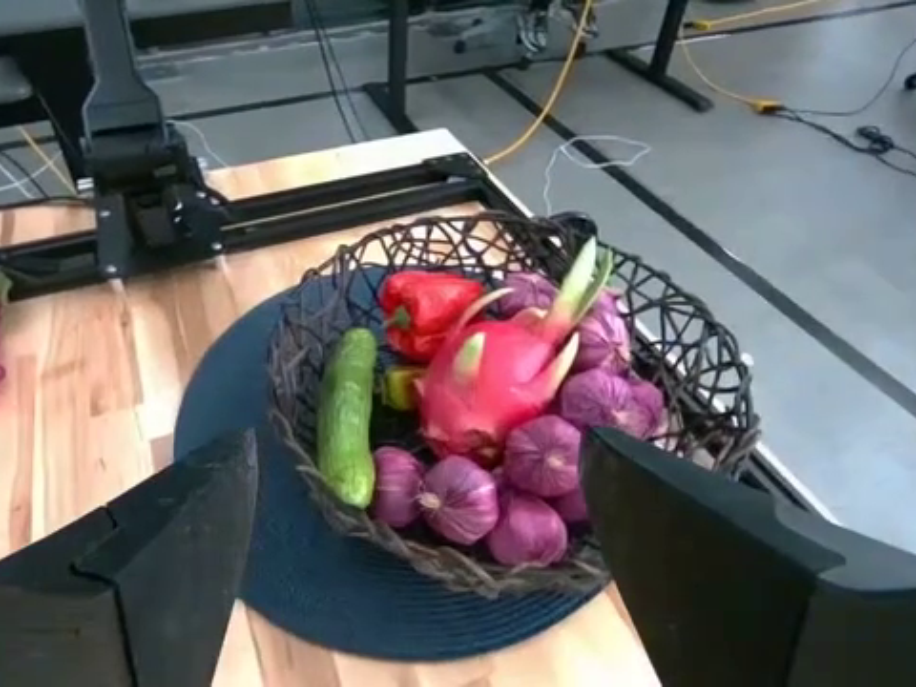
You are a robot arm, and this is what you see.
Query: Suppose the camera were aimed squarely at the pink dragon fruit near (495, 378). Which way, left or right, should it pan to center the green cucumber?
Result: left
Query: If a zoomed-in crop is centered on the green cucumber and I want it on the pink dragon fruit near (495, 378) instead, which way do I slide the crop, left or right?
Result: right
